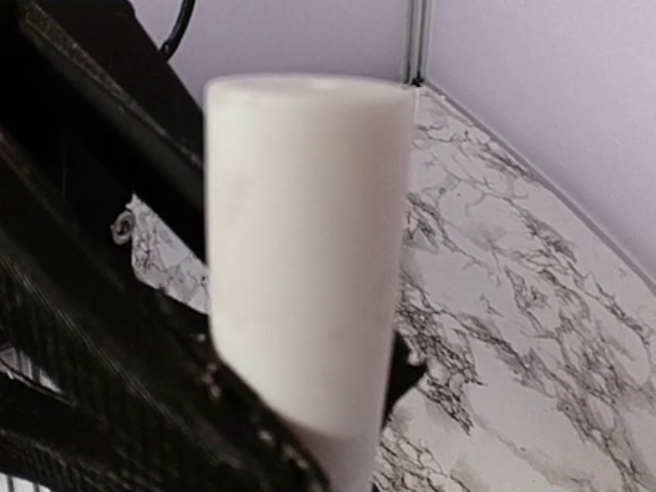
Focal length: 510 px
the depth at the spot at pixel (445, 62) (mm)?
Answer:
860 millimeters
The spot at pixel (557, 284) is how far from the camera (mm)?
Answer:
572 millimeters
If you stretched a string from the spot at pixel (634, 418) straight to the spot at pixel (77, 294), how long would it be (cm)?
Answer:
56.1 centimeters
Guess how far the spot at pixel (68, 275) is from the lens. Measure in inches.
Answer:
1.7 inches
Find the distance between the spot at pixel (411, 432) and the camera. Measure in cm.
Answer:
45.4 centimeters
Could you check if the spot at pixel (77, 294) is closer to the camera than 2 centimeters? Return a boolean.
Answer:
False
